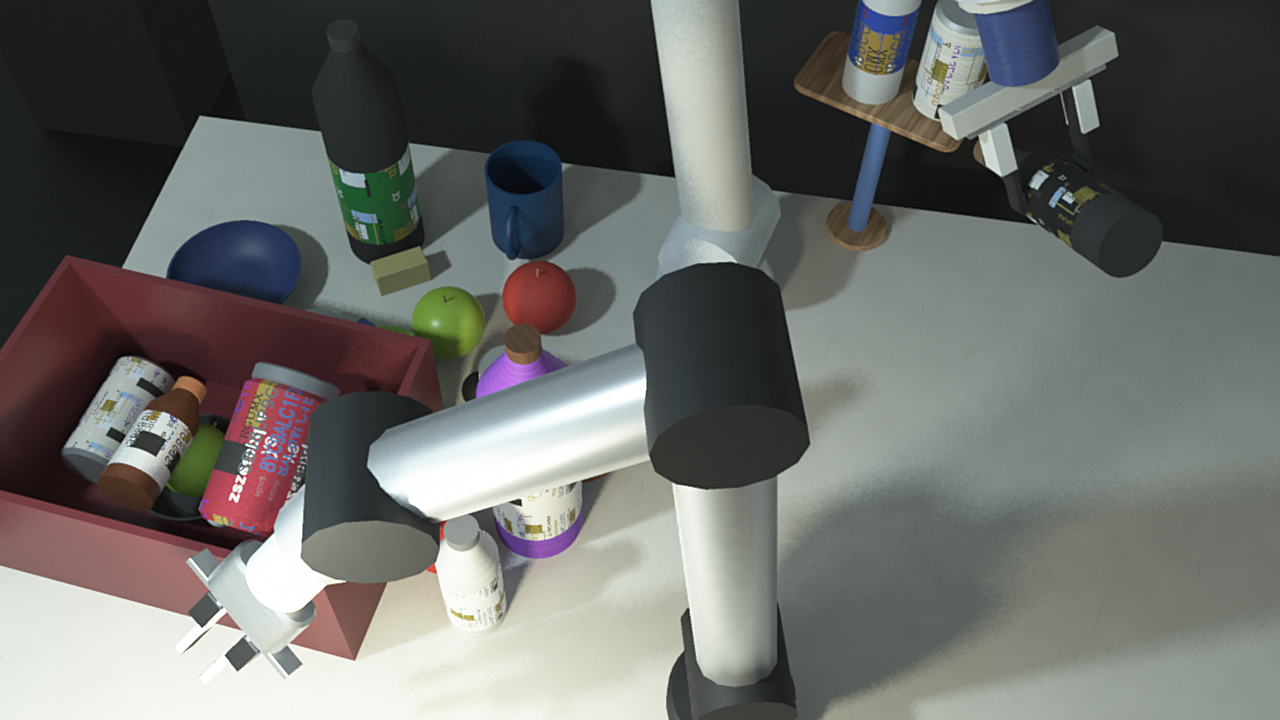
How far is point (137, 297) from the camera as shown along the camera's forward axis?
4.079 ft

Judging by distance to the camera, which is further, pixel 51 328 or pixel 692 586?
pixel 51 328

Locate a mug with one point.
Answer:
(525, 214)

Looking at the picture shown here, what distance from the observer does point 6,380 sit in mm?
1168

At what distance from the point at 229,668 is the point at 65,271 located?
418 millimetres

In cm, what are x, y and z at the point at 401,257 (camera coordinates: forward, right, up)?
(141.4, -27.0, 11.6)

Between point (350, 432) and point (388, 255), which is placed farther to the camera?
point (388, 255)

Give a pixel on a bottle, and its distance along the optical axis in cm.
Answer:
(471, 578), 109.3 cm

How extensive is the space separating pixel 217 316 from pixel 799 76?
2.119 ft

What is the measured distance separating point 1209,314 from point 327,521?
1088mm

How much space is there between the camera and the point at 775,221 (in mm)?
1357

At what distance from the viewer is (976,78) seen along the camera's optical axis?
1237 mm

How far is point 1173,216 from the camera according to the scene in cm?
163.1

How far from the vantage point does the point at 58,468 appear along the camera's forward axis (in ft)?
4.206

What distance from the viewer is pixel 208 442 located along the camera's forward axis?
1.218 m

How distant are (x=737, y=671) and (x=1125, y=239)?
1.553ft

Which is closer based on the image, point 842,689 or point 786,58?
point 842,689

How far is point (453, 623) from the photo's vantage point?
118.5 cm

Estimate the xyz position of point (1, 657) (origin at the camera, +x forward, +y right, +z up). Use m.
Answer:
(1.168, -0.598, -0.278)
